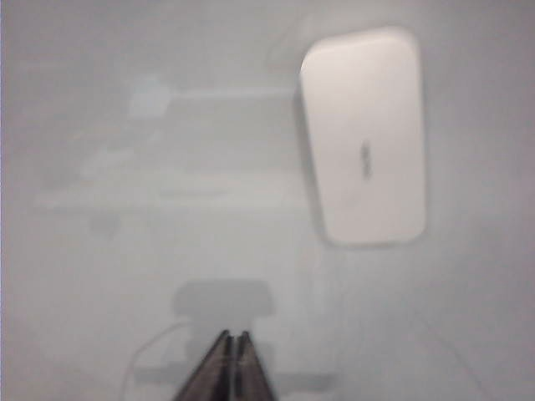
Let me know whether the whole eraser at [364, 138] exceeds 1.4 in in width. yes
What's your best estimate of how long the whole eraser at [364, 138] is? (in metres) Looks like 0.135 m.
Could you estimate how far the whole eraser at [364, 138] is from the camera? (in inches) The whole eraser at [364, 138] sits about 9.0 in away.
